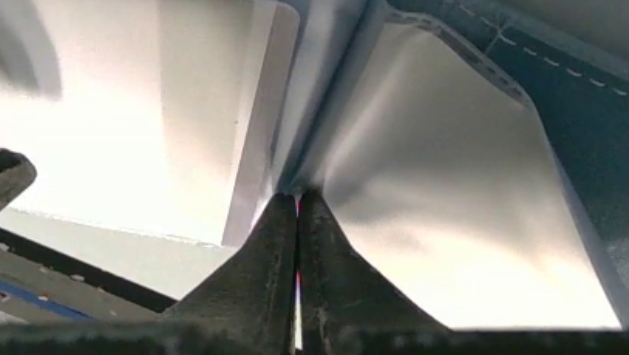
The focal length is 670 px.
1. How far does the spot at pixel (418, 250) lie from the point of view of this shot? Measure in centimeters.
About 13.6 centimeters from the camera.
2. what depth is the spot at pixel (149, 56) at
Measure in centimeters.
It's 9.9 centimeters away.
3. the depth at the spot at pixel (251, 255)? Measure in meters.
About 0.106 meters from the camera.
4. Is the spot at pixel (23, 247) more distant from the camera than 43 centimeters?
no
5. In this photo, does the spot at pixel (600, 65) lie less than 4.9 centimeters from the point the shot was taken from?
no
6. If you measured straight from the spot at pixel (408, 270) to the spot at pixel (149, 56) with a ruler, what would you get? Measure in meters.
~0.075 meters
